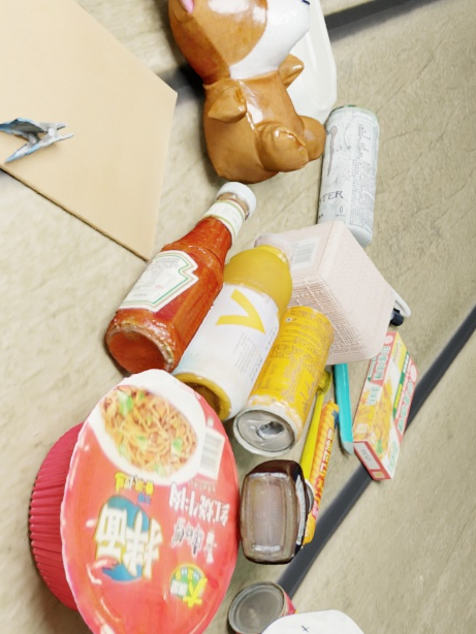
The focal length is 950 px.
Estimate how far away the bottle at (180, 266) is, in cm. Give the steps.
Endpoints: (238, 182), (125, 373)
Physical size ≈ 17.4 cm
Apparent size = √((238 - 125)² + (373 - 182)²) = 222 px
Depth = focal length · physical size / apparent size = 950 · 17.4 / 222 = 74.5 cm
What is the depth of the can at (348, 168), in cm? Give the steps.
Endpoints: (370, 110), (361, 245)
Physical size ≈ 14.3 cm
Apparent size = √((370 - 361)² + (245 - 110)²) = 135 px
Depth = focal length · physical size / apparent size = 950 · 14.3 / 135 = 100.6 cm
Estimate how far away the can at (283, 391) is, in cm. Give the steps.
Endpoints: (323, 314), (256, 455)
Physical size ≈ 13.6 cm
Apparent size = √((323 - 256)² + (455 - 314)²) = 156 px
Depth = focal length · physical size / apparent size = 950 · 13.6 / 156 = 82.8 cm
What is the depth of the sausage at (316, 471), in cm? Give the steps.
Endpoints: (335, 403), (302, 543)
Physical size ≈ 14.1 cm
Apparent size = √((335 - 302)² + (543 - 403)²) = 144 px
Depth = focal length · physical size / apparent size = 950 · 14.1 / 144 = 93.0 cm
